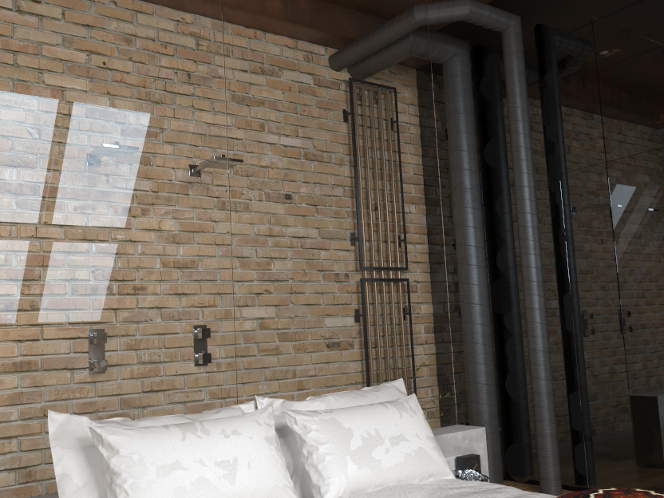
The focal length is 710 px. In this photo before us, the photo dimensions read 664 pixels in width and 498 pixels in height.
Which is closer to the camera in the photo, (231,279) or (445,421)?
(231,279)

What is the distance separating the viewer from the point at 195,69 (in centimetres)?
333

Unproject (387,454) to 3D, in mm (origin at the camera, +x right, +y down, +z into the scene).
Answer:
(229, 846, 2902)

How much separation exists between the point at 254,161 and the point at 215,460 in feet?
4.98

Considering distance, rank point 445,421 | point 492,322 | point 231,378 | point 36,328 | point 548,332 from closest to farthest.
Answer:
point 36,328, point 231,378, point 445,421, point 548,332, point 492,322

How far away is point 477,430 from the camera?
3.83m

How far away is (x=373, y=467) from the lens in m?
2.83

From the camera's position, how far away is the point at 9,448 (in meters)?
2.65

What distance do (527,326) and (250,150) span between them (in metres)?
2.14

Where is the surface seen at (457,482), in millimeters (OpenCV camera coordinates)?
(531, 987, 2974)

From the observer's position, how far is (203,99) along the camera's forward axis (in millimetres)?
3334

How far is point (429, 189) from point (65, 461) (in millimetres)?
2508

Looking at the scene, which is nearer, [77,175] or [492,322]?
[77,175]

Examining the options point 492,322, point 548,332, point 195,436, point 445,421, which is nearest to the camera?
point 195,436

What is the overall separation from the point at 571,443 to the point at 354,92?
8.43 feet

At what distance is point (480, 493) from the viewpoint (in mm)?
2612

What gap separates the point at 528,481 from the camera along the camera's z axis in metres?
4.70

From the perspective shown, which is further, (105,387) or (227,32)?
(227,32)

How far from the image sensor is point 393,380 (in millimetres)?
3792

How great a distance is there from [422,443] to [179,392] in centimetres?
108

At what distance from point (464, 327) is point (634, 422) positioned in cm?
123

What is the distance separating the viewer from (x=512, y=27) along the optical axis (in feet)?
15.2

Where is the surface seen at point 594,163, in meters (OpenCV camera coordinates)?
(1.63, -0.53, 4.38)
